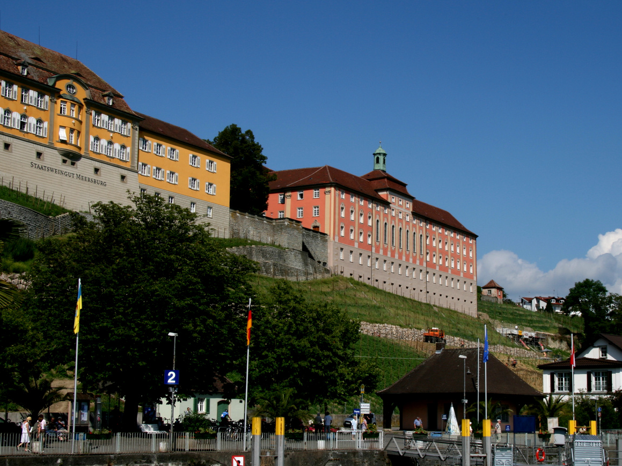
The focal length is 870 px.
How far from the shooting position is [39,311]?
146ft

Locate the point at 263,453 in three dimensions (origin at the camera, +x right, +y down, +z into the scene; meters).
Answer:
(-2.11, 9.76, 38.43)

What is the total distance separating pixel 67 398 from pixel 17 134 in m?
34.3

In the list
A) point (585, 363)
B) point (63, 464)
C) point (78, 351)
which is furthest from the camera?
point (585, 363)

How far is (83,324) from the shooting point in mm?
41901

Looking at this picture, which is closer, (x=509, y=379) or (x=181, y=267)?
(x=181, y=267)

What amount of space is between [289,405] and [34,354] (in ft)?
41.8

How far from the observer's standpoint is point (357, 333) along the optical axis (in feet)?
181

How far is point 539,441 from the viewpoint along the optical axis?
156 ft

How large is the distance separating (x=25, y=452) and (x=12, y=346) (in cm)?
1003

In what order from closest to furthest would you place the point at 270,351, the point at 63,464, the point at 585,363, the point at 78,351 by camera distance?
the point at 63,464 → the point at 78,351 → the point at 270,351 → the point at 585,363

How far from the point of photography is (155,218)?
1837 inches

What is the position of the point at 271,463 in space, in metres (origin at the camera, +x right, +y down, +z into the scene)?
(-1.70, 10.02, 37.88)

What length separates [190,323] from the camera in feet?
137

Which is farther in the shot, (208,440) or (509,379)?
(509,379)

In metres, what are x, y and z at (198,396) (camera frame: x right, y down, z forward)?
(-7.71, 11.21, 59.89)

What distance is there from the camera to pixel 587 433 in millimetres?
53768

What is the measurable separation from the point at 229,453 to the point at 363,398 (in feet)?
87.2

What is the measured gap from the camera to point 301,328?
166ft

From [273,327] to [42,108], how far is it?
39.1 metres

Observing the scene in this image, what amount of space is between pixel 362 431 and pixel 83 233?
59.4ft

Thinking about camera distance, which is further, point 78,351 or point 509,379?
point 509,379

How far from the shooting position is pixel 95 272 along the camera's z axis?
4273 centimetres
